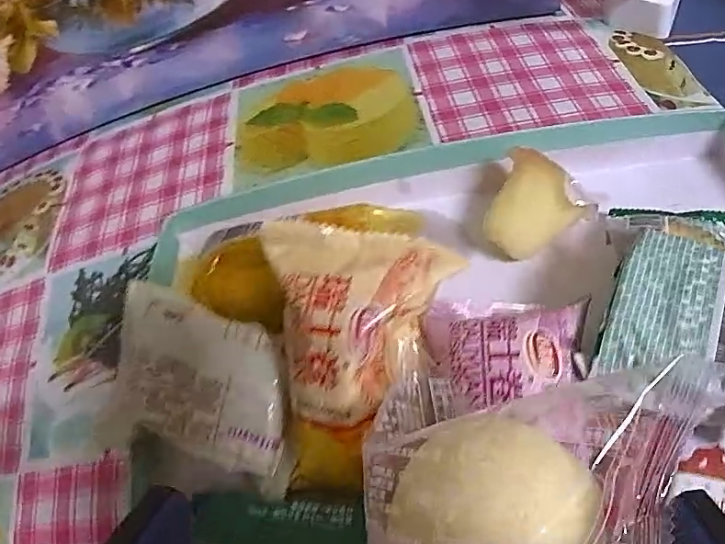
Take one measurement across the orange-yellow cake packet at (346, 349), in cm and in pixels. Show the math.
Actual span ≈ 8.5 cm
Endpoints: (325, 489), (365, 232)
Span in pixels = √((365 − 325)² + (489 − 232)²) = 260 px
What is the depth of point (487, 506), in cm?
11.6
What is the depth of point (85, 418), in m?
0.24
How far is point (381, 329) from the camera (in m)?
0.17
